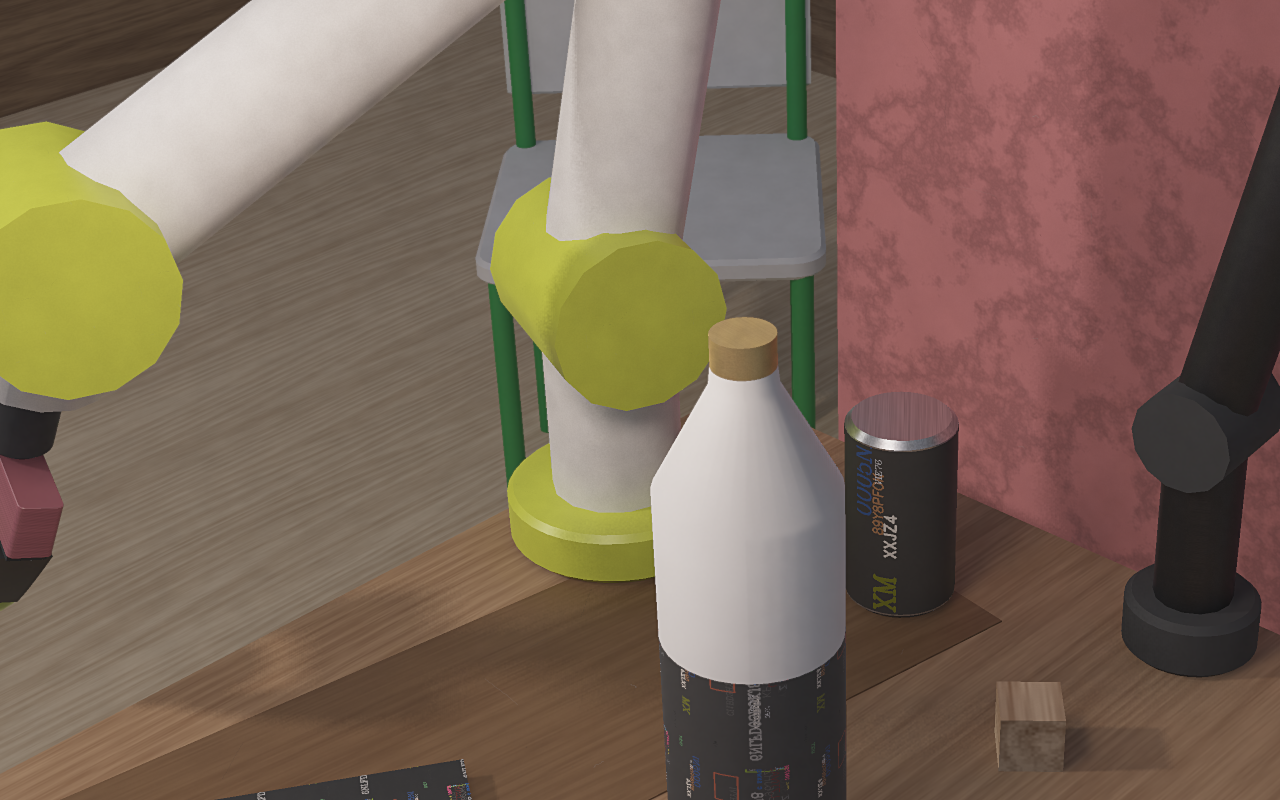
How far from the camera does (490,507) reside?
2.99 m

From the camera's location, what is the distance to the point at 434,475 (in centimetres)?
307.6

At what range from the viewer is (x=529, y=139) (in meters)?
2.94

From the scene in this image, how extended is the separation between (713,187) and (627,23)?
1.63 meters

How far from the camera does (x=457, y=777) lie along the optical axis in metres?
1.13

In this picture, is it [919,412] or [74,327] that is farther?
[919,412]

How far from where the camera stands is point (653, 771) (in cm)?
114.1

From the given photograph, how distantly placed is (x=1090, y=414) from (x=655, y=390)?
0.35m

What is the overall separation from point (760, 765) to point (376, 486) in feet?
6.99

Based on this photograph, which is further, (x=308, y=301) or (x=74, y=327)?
(x=308, y=301)

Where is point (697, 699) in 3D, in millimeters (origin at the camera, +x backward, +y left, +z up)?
(-966, -26, -138)

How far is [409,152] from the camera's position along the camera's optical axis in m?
4.18

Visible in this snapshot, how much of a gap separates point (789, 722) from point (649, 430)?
354 millimetres

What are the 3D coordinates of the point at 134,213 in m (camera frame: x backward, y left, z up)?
(-1.045, 0.251, 0.093)

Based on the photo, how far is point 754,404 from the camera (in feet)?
2.99

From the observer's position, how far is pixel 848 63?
1485 mm

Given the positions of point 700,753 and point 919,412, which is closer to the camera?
point 700,753
